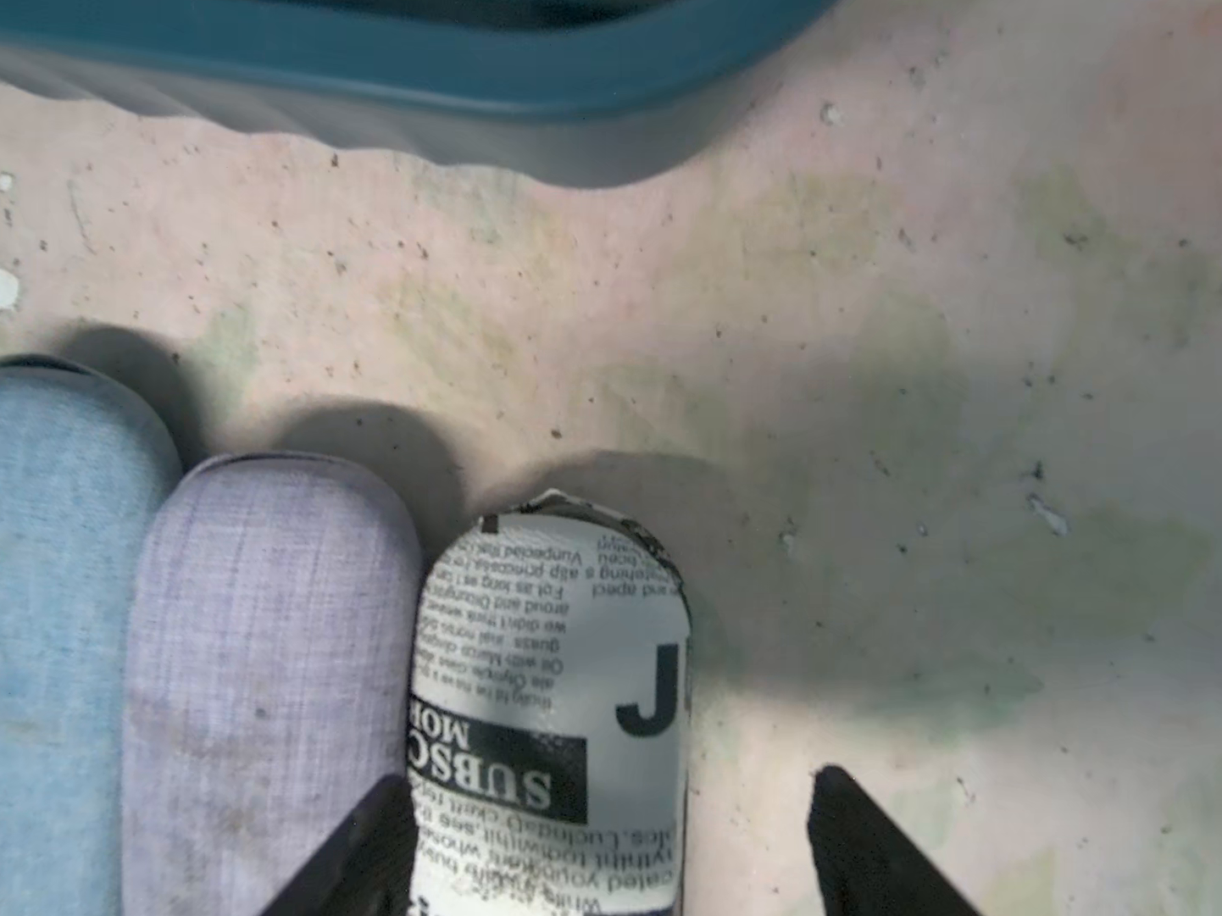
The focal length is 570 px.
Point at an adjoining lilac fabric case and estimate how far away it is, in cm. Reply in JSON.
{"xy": [269, 647], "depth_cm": 11.6}
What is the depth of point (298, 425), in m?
0.14
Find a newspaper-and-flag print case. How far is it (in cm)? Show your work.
Position in the image: (552, 689)
Endpoints: (407, 722), (685, 729)
Size in pixels = sqrt((685 - 407)**2 + (729 - 722)**2) = 278 px
Physical size ~ 5.6 cm
Depth = focal length * physical size / size in pixels = 570 * 5.6 / 278 = 11.5 cm
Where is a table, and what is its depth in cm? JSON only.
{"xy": [922, 293], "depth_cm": 13.0}
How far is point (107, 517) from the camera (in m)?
0.12
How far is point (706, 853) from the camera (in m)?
0.14
